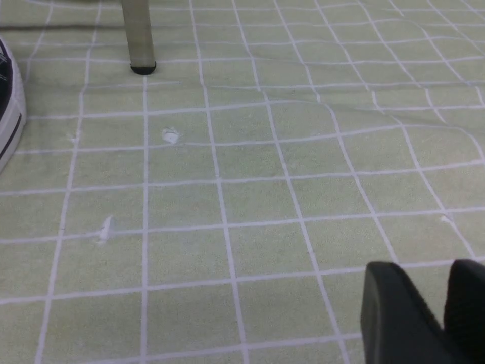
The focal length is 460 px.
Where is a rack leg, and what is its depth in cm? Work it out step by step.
Position in the image: (139, 36)
Opposite edges: (127, 38), (151, 35)
Apparent span = sqrt((151 - 127)**2 + (38 - 35)**2) = 24 px
Actual span ~ 2.1 cm
Distance from the camera = focal length * actual span / apparent span = 460 * 2.1 / 24 = 40.2 cm
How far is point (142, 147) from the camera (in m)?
0.33
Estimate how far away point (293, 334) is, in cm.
23.0
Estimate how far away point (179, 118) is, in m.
0.36
